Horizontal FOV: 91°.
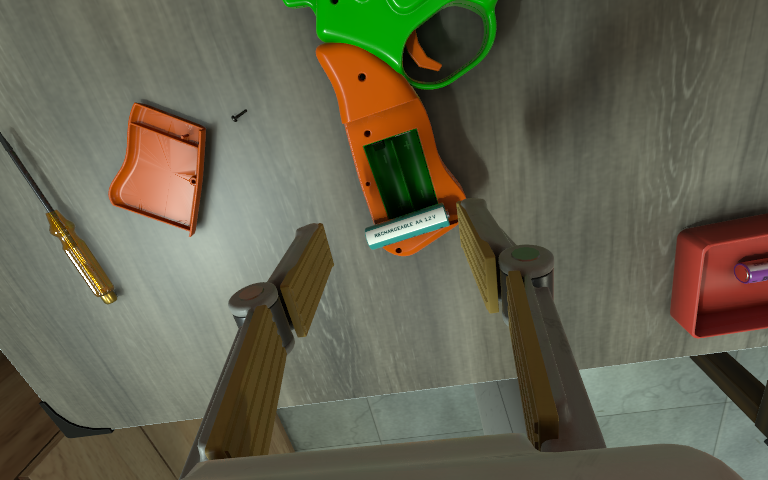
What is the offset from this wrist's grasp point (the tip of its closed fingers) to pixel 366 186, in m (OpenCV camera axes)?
(-0.014, -0.036, 0.051)

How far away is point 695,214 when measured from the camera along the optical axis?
249 millimetres

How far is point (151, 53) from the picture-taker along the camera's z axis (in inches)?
8.63

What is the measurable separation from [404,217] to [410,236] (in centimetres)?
1.2

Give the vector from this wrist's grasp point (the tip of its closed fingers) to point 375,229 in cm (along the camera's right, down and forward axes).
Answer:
(-0.9, -1.1, 5.1)

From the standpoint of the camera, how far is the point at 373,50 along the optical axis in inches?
7.37

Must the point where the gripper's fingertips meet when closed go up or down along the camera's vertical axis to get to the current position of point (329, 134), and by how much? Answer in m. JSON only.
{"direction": "up", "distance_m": 0.070}

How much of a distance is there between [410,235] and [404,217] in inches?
0.44

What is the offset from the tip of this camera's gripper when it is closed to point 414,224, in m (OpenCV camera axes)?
(0.014, -0.014, 0.045)

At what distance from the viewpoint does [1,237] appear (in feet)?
0.903

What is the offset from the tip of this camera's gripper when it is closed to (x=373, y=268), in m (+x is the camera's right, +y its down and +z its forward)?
(-0.011, 0.016, 0.103)

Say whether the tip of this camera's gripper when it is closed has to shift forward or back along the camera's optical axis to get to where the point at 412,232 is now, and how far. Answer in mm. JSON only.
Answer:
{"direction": "forward", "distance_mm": 47}

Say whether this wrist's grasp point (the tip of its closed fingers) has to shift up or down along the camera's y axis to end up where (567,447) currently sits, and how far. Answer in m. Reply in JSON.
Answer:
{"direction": "down", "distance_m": 0.035}

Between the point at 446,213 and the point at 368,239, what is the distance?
48 millimetres

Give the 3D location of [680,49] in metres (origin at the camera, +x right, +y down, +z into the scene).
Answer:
(0.164, -0.106, 0.209)

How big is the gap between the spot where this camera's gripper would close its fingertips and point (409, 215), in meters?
0.053

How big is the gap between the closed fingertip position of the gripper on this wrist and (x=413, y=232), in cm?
5.0

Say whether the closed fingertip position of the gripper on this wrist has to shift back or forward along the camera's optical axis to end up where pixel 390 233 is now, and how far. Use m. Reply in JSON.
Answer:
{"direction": "forward", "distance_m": 0.048}

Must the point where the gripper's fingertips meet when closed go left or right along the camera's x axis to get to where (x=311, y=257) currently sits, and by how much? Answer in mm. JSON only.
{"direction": "left", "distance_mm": 35}

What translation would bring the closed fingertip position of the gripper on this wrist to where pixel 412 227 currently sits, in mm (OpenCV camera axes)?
(13, -12, 46)
